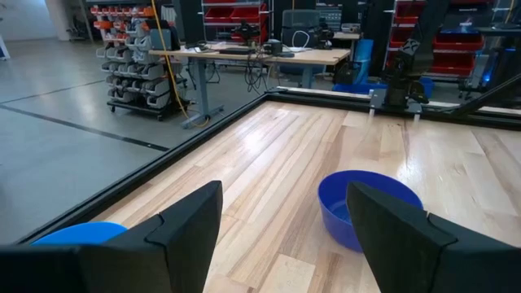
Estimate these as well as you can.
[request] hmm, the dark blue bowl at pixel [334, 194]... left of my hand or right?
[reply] right
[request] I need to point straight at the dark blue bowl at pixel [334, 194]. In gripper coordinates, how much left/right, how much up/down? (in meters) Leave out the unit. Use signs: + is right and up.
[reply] (0.087, -0.128)
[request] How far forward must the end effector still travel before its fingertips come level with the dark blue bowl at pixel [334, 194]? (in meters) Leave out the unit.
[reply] 0.222
